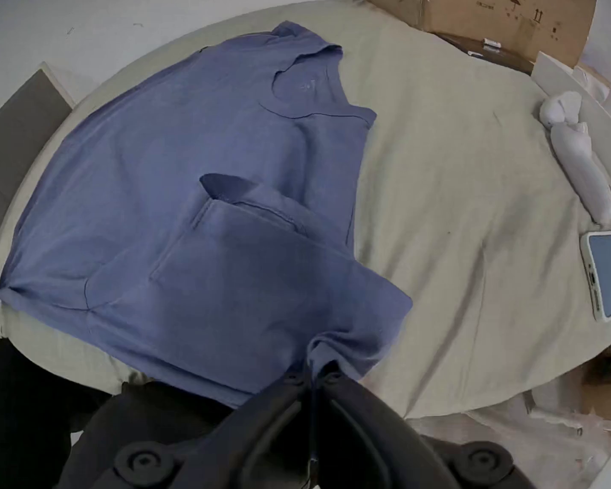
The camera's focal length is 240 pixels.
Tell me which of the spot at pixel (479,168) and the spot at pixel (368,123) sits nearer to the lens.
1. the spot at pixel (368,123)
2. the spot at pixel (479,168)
2
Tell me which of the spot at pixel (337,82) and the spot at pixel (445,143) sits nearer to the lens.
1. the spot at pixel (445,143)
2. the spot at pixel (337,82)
1
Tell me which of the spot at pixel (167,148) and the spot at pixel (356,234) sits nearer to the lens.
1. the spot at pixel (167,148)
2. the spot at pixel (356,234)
2
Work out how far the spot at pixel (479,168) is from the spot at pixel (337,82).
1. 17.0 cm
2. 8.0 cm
1
